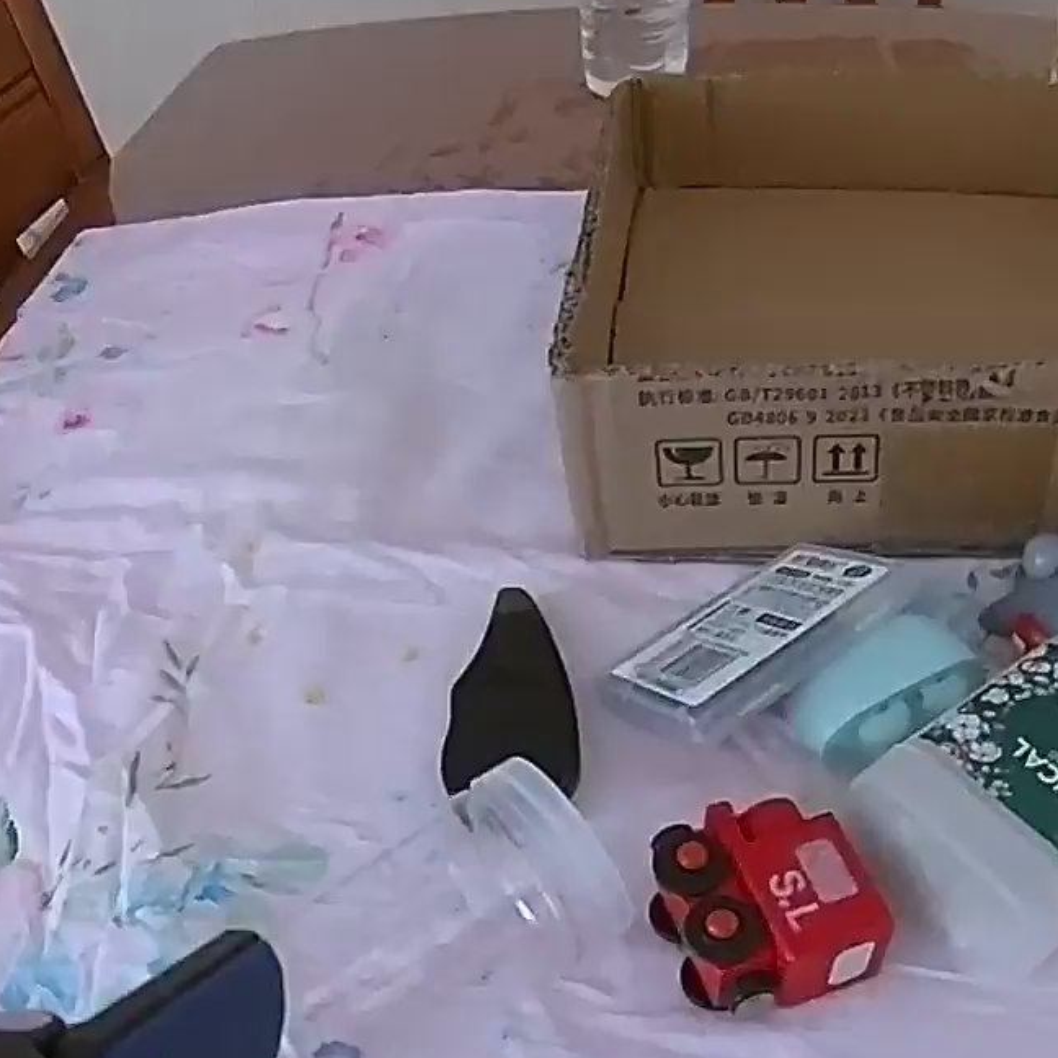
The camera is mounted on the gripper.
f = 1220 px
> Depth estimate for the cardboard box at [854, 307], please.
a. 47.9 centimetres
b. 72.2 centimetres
a
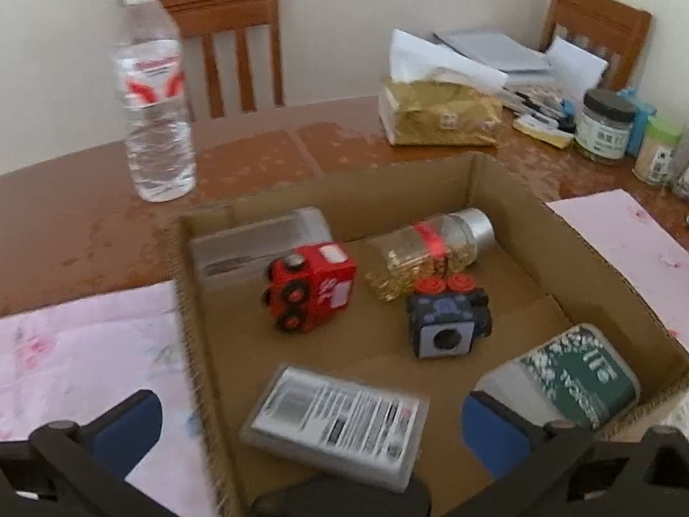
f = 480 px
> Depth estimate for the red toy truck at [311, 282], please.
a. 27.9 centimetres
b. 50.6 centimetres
a
